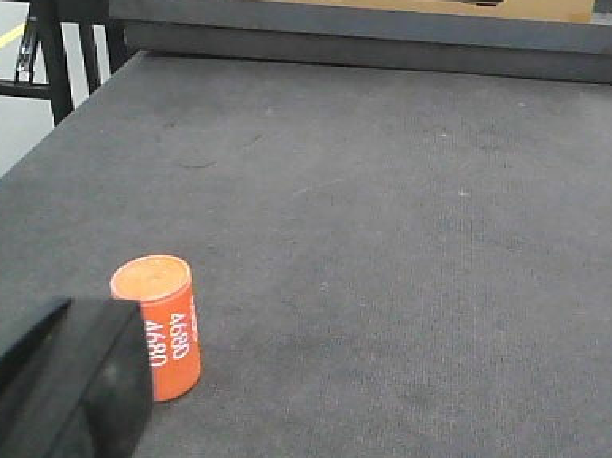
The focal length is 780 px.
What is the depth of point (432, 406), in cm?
47.4
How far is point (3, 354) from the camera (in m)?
0.091
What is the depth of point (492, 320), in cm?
54.8
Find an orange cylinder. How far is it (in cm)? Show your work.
Pixel: (153, 281)
Opposite edges: (141, 257), (193, 384)
Size in pixels = √((193 − 141)² + (384 − 257)²) = 137 px
Actual size ≈ 8.4 cm
Distance from the camera = focal length × actual size ÷ size in pixels = 780 × 8.4 ÷ 137 = 47.8 cm
